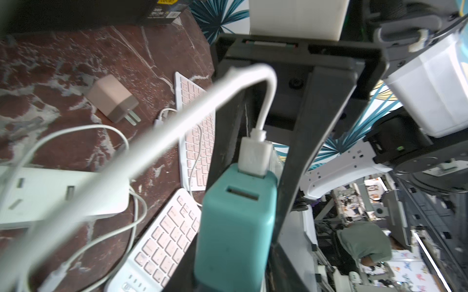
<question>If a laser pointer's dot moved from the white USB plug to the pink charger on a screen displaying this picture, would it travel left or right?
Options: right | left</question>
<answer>left</answer>
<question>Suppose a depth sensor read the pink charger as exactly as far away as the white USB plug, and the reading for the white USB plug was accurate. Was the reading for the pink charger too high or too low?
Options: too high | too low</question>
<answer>too low</answer>
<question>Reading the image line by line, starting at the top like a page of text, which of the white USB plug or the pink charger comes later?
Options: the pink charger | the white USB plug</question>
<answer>the white USB plug</answer>
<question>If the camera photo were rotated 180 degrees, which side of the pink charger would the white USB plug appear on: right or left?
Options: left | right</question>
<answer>left</answer>
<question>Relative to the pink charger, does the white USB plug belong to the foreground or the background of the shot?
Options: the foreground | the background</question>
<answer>the foreground</answer>
